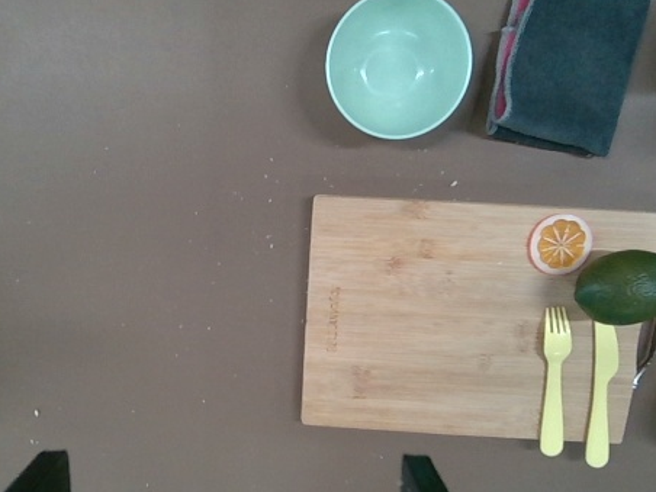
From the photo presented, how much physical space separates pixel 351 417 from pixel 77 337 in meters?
0.299

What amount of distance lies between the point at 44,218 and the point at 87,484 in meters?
0.304

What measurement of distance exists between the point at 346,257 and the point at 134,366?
25.3 centimetres

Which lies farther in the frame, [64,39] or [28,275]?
[28,275]

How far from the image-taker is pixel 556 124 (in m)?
0.508

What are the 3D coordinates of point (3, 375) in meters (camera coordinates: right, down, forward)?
(-0.353, 0.141, 0.576)

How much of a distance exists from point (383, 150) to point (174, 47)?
217 mm

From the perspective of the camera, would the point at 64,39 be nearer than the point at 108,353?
Yes

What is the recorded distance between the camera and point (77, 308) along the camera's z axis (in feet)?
1.844

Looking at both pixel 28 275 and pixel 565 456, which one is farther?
pixel 565 456

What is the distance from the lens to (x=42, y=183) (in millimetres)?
536

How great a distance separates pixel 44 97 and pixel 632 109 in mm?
548

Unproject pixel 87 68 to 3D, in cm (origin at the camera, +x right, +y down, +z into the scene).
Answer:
(-22.7, -16.8, 51.6)

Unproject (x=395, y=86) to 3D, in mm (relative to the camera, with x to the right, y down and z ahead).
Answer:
(59, -142, 512)

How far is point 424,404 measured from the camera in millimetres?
575

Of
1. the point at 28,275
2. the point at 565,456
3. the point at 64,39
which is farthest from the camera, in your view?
the point at 565,456

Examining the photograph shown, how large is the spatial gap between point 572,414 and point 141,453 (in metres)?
0.454

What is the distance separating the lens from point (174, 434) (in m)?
0.592

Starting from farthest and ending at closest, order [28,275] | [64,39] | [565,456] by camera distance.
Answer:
[565,456] → [28,275] → [64,39]

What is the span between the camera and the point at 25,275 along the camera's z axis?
1.817 feet

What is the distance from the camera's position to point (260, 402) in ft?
1.922

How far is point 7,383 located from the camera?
578 mm

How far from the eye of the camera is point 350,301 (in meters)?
0.552
